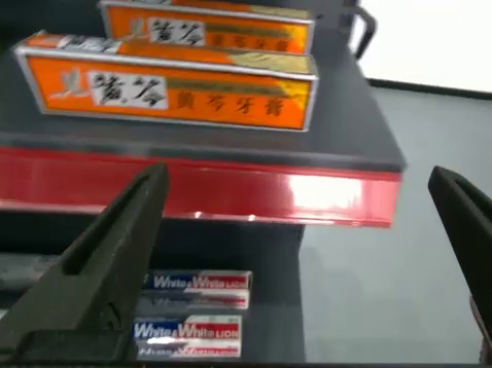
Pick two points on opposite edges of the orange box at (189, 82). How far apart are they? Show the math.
Actual size ~ 19.1 cm
Opposite edges: (24, 71), (315, 92)
Size in the image = sqrt((315 - 24)**2 + (92 - 71)**2) = 292 px
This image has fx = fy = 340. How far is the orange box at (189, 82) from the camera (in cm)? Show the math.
Distance from the camera = focal length * actual size / size in the image = 340 * 19.1 / 292 = 22.2 cm
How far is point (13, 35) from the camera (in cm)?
33.7
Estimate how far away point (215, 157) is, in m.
0.23
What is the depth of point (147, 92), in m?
0.23
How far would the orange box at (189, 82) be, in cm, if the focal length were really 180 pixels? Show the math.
Distance from the camera = focal length * actual size / size in the image = 180 * 19.1 / 292 = 11.8 cm
